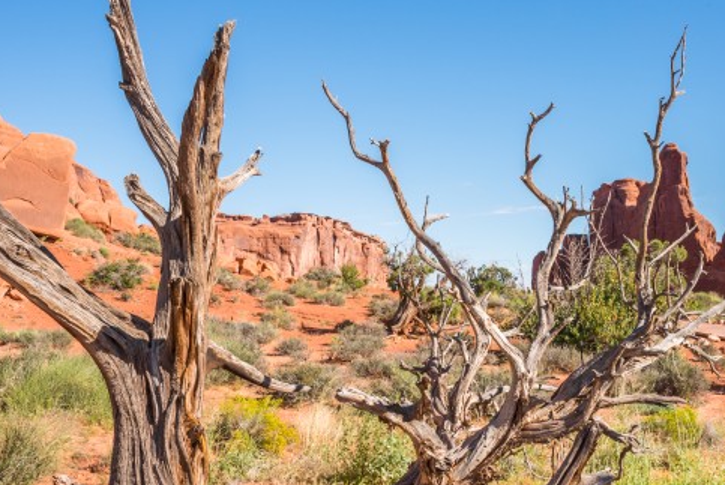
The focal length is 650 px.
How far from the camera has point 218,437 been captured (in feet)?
26.8

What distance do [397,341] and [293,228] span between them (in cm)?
6258

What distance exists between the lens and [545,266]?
3584 mm

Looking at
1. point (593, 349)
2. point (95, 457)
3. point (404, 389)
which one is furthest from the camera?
point (593, 349)

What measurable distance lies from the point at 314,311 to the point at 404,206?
2340 cm

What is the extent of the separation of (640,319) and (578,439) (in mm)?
936

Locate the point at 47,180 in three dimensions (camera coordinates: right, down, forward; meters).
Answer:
(-13.52, -2.65, 30.35)

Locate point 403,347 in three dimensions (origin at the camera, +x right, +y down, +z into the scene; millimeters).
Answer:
(1162, 2906, 17963)

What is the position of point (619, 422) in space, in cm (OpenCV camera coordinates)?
(350, 246, 851)

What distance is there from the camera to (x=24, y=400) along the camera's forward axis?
8823 mm

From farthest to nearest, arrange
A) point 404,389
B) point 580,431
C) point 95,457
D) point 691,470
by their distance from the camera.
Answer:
point 404,389 → point 95,457 → point 691,470 → point 580,431

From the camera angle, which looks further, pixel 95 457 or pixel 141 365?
pixel 95 457

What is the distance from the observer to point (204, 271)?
3.81m

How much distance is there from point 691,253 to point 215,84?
213 feet

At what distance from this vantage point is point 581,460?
11.2 feet

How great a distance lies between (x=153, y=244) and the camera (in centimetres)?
3997

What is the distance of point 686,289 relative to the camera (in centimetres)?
402

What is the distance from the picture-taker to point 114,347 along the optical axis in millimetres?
3832

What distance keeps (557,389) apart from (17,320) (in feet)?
63.9

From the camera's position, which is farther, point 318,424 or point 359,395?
point 318,424

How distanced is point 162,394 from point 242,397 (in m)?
6.19

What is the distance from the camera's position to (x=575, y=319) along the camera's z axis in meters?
11.8

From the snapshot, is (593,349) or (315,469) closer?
(315,469)
